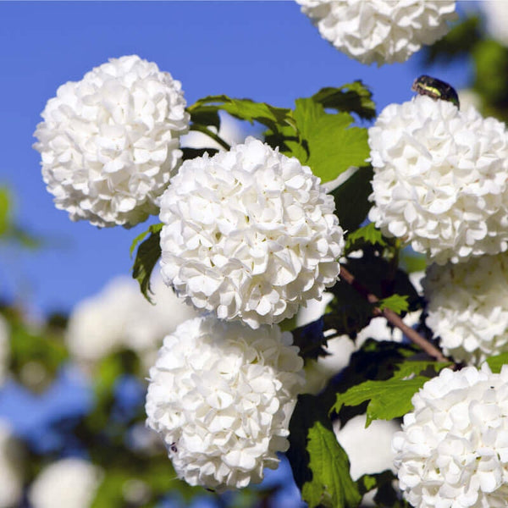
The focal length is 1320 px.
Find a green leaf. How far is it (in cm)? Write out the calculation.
Location: (389, 391)
Opposite edges: (332, 411), (450, 363)
Span in pixels = sqrt((450 - 332)^2 + (411 - 363)^2) = 127 px
Physical span: about 4.7 cm
Distance = focal length * physical span / span in pixels = 1320 * 4.7 / 127 = 48.9 cm
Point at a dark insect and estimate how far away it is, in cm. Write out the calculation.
Location: (435, 89)
Opposite edges: (414, 81), (458, 98)
Span in pixels = sqrt((458 - 414)^2 + (98 - 81)^2) = 47 px
Physical span: about 1.9 cm
Distance = focal length * physical span / span in pixels = 1320 * 1.9 / 47 = 53.4 cm
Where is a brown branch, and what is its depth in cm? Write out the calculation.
Location: (394, 317)
Opposite edges: (340, 271), (447, 361)
Span in pixels = sqrt((447 - 340)^2 + (361 - 271)^2) = 140 px
Physical span: about 5.6 cm
Distance = focal length * physical span / span in pixels = 1320 * 5.6 / 140 = 52.8 cm
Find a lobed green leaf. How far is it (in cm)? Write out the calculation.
Location: (146, 257)
Opposite edges: (145, 297), (151, 225)
Span in pixels = sqrt((151 - 145)^2 + (297 - 225)^2) = 72 px
Physical span: about 2.9 cm
Distance = focal length * physical span / span in pixels = 1320 * 2.9 / 72 = 53.2 cm
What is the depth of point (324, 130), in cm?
53.1
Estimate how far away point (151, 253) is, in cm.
52.4
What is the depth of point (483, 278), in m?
0.54
